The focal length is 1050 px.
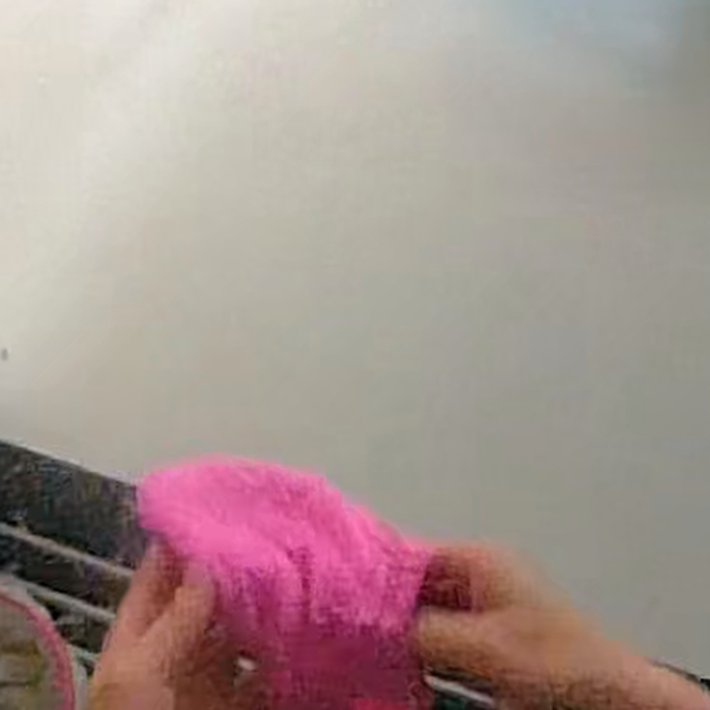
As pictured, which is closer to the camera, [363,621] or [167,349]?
[363,621]

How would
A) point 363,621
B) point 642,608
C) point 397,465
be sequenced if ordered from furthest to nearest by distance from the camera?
1. point 397,465
2. point 642,608
3. point 363,621

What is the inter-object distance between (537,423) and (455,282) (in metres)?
0.291

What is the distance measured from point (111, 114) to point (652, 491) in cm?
118.3

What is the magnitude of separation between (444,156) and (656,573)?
2.645 feet

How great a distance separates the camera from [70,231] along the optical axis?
197.6cm

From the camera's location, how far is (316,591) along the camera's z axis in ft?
1.487

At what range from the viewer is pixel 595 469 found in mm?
1809

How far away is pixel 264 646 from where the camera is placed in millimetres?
451

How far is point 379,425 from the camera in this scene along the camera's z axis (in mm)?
2004

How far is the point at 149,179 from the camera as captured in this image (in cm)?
198.0

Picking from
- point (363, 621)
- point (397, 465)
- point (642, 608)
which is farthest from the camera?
point (397, 465)

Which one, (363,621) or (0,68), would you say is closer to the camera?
(363,621)

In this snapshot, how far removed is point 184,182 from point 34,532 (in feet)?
2.658

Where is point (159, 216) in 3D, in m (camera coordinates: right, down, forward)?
(-0.372, -0.265, 1.993)

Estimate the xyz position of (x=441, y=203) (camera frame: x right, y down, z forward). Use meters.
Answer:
(0.158, -0.277, 1.912)

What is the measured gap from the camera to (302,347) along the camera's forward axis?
2017 mm

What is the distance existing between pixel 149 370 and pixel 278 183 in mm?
431

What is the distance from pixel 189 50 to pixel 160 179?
9.77 inches

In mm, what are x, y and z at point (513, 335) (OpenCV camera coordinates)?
(282, -36, 1870)

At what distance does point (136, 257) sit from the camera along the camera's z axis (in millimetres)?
1985

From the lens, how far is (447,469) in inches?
76.54
